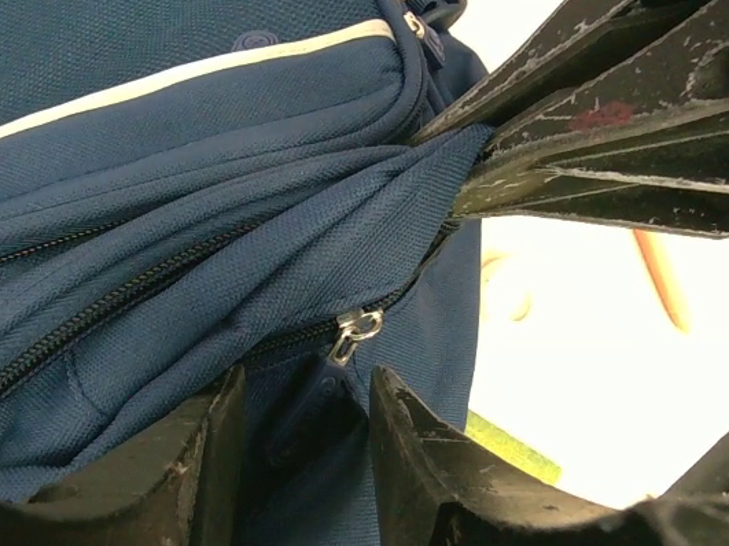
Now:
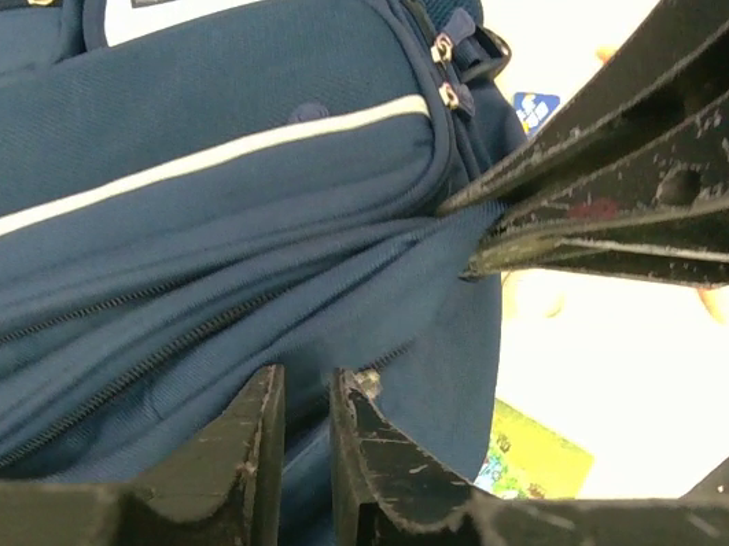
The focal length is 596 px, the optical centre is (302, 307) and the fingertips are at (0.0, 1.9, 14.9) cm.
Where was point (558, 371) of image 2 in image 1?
[526, 378]
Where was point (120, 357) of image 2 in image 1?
[28, 324]
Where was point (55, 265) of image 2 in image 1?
out of view
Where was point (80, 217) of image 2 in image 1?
out of view
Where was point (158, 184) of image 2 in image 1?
[74, 118]
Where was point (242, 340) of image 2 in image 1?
[190, 298]
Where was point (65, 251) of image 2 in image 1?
out of view
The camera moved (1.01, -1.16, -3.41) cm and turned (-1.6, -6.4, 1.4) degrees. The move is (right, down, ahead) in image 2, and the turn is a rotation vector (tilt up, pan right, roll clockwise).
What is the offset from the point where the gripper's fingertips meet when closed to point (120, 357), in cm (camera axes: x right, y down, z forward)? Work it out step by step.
Match in image 1: (28, 324)
Lens distortion: small
With the camera's turn undone = (28, 324) rotated by (1.6, 6.4, -1.4) degrees = (105, 313)
Disparity in y = 313 - 357 = -44 px
Pixels from centre = 313 - 307 = 6 px
Depth = (focal length * move down - pixels from centre * move ahead) / disparity = (596 * (-1.16) - 6 * (-3.41)) / (-44) = (-691.36 - (-20.46)) / (-44) = -670.9 / (-44) = 15.2 cm
Right of the camera = (x - centre x) * depth / focal length = (120 - 302) * 15.2 / 596 = -4.6 cm
Down from the camera = (y - centre y) * depth / focal length = (357 - 307) * 15.2 / 596 = 1.3 cm
Offset = (right, down, depth) - fingertips = (-4.6, 1.3, 15.2) - (0.0, 1.9, 14.9) = (-4.6, -0.6, 0.3) cm
Would closing now pinch that exact spot? maybe
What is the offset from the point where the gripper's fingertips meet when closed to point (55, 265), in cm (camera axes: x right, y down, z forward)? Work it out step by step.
Match in image 1: out of view, so can't triangulate
Depth by eye ~ 17.8 cm
Right of the camera = (x - centre x) * depth / focal length = (55 - 302) * 17.8 / 596 = -7.4 cm
Down from the camera = (y - centre y) * depth / focal length = (265 - 307) * 17.8 / 596 = -1.3 cm
Offset = (right, down, depth) - fingertips = (-7.4, -1.3, 17.8) - (0.0, 1.9, 14.9) = (-7.4, -3.2, 2.9) cm
Would closing now pinch that exact spot? no
